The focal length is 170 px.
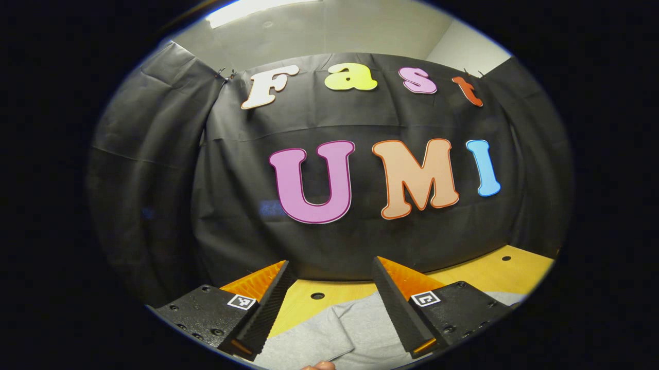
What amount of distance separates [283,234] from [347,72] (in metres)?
0.898

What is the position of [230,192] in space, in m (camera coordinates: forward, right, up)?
(0.617, -0.422, -0.022)

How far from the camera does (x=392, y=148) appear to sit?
1.814 feet

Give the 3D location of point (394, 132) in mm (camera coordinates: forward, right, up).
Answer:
(564, 251, 243)

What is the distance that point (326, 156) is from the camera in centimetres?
58.5

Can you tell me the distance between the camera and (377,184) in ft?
1.852

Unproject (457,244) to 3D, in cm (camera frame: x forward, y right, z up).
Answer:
(47.9, 51.9, -26.3)

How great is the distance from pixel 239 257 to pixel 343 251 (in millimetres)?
446

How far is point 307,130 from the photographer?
61.1 cm

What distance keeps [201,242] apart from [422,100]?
1.245 m

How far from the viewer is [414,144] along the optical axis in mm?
549

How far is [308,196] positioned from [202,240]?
0.547 metres

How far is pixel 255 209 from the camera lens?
0.615m

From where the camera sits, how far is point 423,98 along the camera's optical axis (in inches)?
22.05

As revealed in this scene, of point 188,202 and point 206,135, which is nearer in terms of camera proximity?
point 188,202

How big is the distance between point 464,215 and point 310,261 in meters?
0.662

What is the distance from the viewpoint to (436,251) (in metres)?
0.507

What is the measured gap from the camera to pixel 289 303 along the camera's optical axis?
17.44 inches

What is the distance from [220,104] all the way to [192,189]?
21.19 inches

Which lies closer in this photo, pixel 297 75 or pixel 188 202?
pixel 188 202
